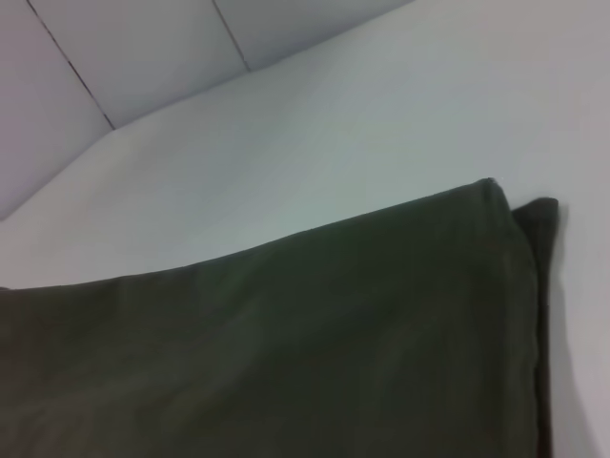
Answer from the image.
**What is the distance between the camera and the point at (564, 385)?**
234 millimeters.

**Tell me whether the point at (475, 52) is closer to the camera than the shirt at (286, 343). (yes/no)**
no

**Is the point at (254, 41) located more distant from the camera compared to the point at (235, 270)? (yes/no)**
yes

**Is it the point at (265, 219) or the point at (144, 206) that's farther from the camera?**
It's the point at (144, 206).

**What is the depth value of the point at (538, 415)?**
230 millimeters from the camera.

